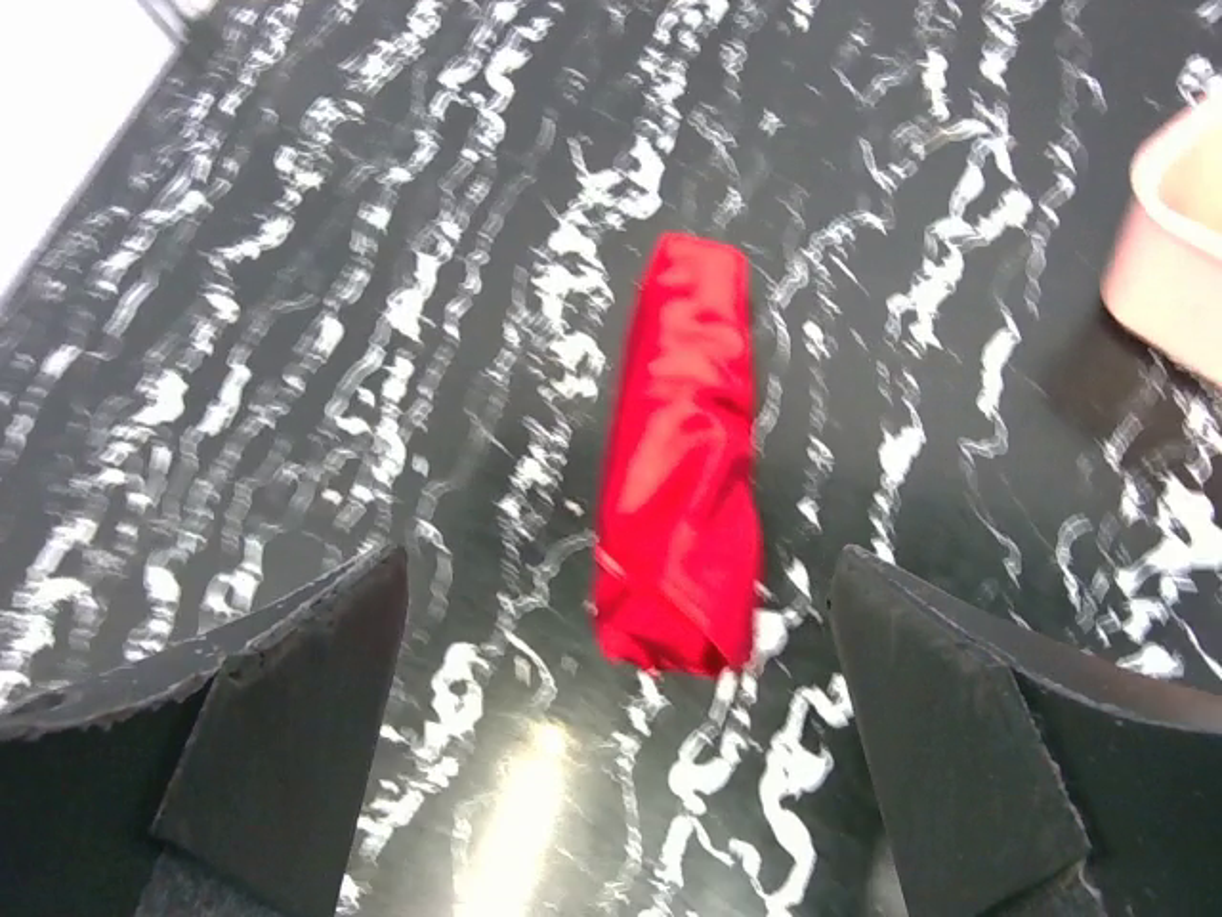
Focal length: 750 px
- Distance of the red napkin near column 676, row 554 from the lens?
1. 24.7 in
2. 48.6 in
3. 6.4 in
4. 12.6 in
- 4.
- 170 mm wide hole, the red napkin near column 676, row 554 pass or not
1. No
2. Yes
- 2.
